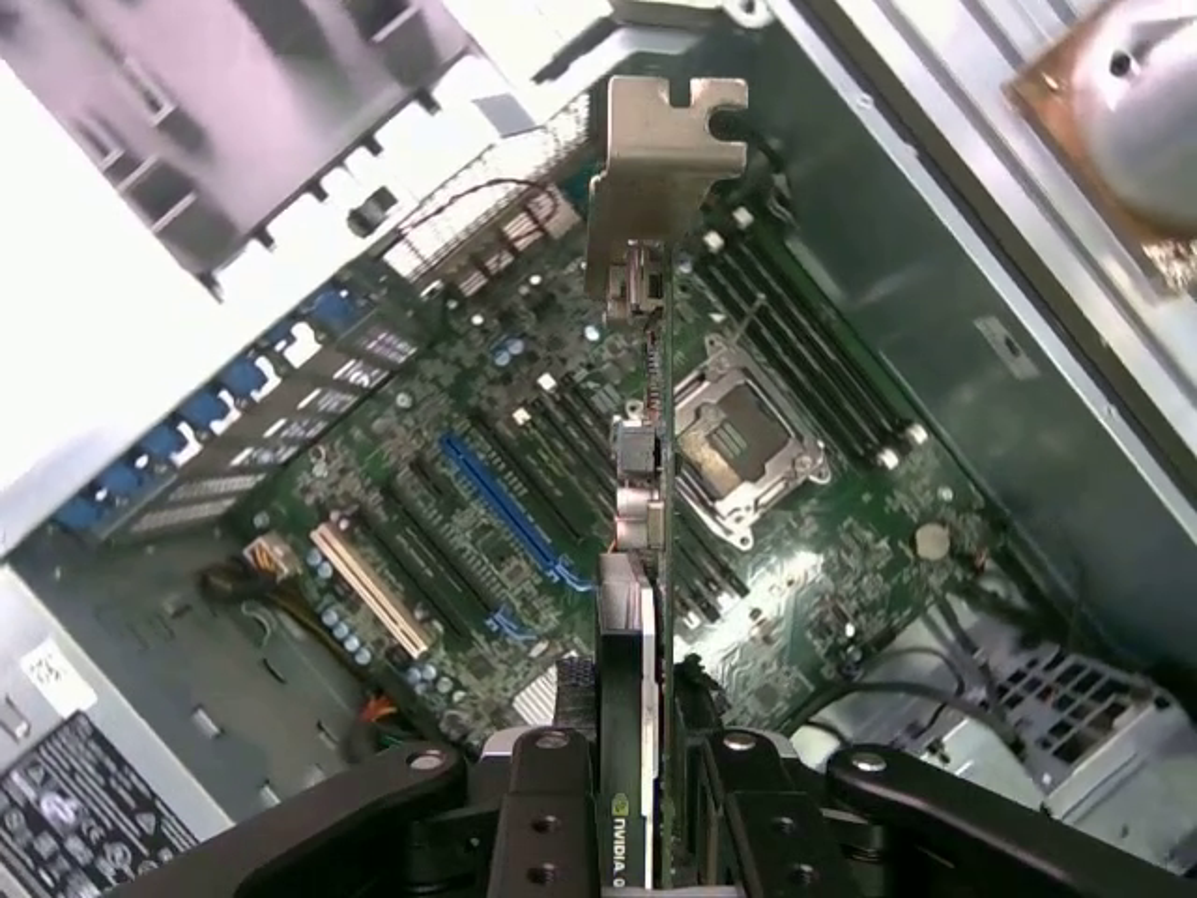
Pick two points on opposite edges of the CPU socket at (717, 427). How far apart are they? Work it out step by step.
Physical size ≈ 8.2 cm
Edge pixels: (681, 384), (778, 500)
Apparent size = √((778 - 681)² + (500 - 384)²) = 151 px
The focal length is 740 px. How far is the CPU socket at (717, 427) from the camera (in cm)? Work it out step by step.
Depth = focal length × physical size / apparent size = 740 × 8.2 / 151 = 40.2 cm
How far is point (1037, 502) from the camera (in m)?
0.354
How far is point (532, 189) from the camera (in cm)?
36.2
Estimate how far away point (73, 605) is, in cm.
26.1
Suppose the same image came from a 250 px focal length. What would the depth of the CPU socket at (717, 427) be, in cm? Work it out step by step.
Depth = focal length × physical size / apparent size = 250 × 8.2 / 151 = 13.6 cm
